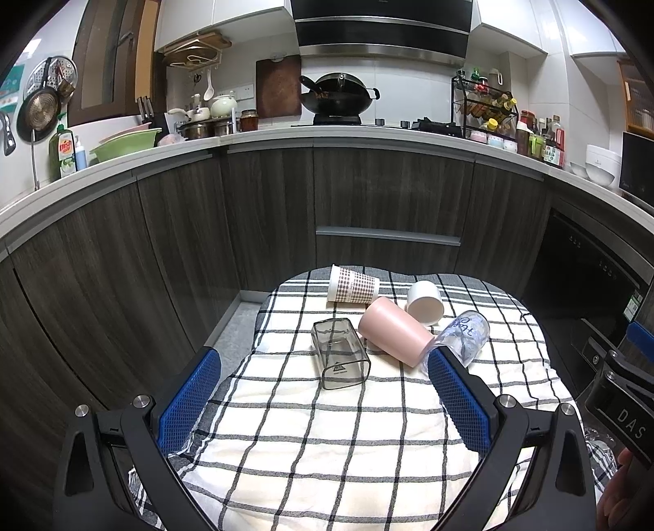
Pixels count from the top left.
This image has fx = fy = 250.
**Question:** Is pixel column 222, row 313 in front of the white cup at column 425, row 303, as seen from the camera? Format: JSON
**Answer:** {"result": false}

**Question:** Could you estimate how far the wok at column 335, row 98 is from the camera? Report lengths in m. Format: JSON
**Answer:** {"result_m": 0.831}

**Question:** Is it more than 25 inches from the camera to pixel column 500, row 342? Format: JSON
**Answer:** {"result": false}

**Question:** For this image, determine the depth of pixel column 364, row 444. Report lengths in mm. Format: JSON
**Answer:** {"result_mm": 254}

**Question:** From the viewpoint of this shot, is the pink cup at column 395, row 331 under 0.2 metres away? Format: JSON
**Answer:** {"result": false}

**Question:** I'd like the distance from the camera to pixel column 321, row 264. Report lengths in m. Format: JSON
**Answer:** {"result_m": 1.058}

